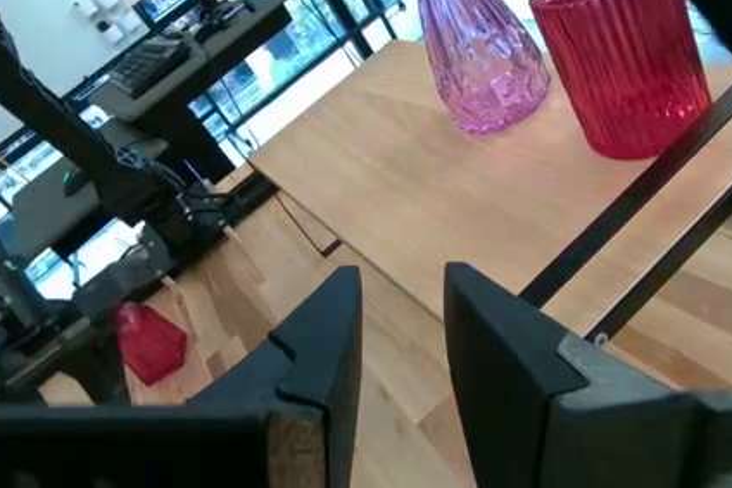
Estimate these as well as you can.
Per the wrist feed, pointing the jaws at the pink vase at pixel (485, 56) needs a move up.
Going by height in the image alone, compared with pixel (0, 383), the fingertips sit higher.
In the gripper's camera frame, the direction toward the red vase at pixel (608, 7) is up.
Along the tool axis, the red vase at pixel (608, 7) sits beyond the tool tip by 14.4 cm.
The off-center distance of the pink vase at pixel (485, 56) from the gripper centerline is 7.1 cm to the right.
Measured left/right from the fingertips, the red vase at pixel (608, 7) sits 9.4 cm to the right.
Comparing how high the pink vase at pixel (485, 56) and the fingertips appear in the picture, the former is higher.
